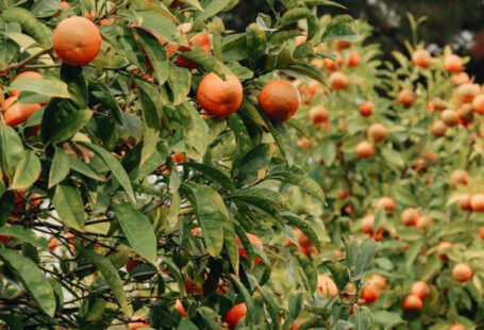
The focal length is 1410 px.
What's the distance between the ripe orange at (77,40) and point (70,118)?
Approximately 0.10m
Please estimate how far the green leaf at (148,125) lies from point (242,149).
Approximately 0.26m
From where this photo was taken, how far away is the ripe orange at (77,40)?
Approximately 1.76m
How far away does point (35,29) sit from the point where this was shot?
Approximately 1.84m
Who is nearer to the camera, point (70,118) or point (242,149)?
Point (70,118)
How far does point (151,34) lie from the point of view of this shot?
Approximately 1.82m
